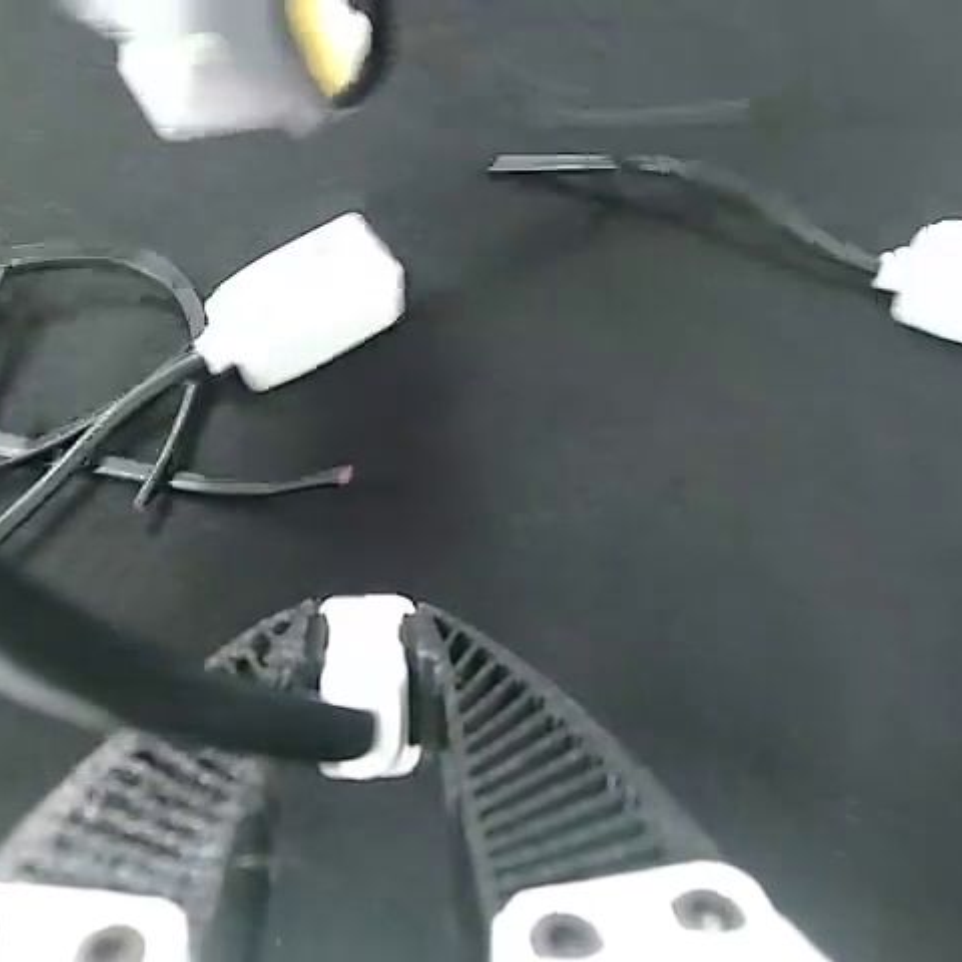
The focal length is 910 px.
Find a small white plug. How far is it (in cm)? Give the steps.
Location: (371, 692)
Edges: (319, 687), (407, 687)
Apparent size = 407 - 319 = 88 px
Physical size ~ 1.1 cm
Distance from the camera = focal length * physical size / apparent size = 910 * 1.1 / 88 = 11.4 cm
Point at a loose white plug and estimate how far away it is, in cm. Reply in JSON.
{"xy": [303, 301], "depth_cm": 24.5}
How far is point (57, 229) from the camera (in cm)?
27.2
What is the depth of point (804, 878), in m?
0.20
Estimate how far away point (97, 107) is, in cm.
29.2
